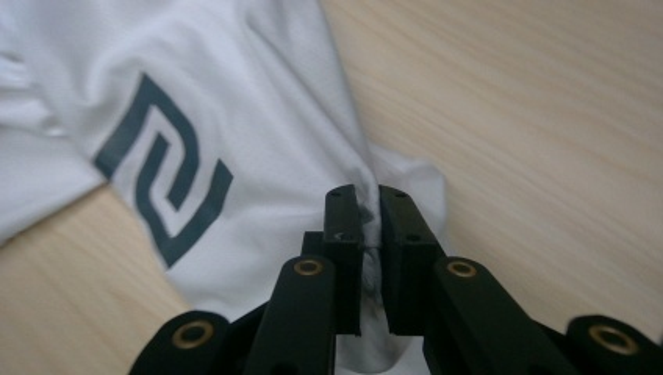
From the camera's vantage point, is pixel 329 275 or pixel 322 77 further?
pixel 322 77

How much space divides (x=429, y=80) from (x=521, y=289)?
113 mm

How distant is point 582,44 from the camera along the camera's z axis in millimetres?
182

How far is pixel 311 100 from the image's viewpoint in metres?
0.159

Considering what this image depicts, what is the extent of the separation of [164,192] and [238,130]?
0.046 m

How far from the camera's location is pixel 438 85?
0.589 ft

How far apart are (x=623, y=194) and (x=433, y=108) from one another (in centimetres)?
9.9

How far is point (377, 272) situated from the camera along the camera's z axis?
9.8 cm

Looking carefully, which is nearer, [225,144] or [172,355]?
[172,355]

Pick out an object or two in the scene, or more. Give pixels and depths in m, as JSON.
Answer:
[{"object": "cloth", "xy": [391, 177], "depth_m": 0.159}, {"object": "logo", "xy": [168, 183], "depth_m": 0.162}]

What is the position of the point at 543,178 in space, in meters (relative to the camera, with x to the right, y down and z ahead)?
(0.105, -0.004, 0.166)

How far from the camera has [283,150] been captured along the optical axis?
152 millimetres

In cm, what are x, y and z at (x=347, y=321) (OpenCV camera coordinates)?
(0.4, 3.1, 7.9)

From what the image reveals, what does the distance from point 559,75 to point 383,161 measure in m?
0.105

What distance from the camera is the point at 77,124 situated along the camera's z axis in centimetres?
16.9

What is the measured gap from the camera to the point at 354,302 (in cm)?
7.9

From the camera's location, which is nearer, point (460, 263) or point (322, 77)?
point (460, 263)

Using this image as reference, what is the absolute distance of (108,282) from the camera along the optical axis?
0.164m
